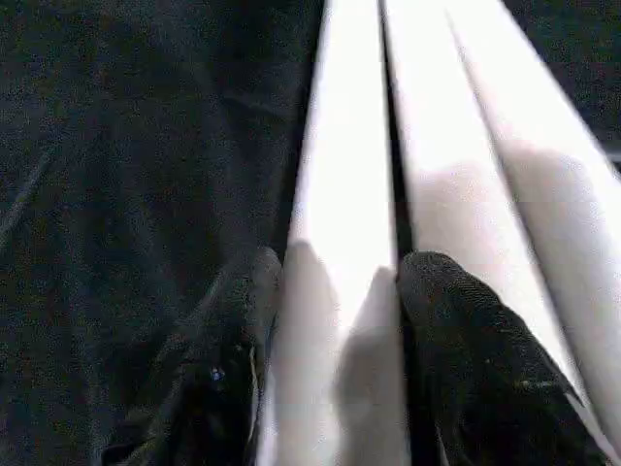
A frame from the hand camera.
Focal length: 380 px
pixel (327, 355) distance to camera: 0.098 meters.
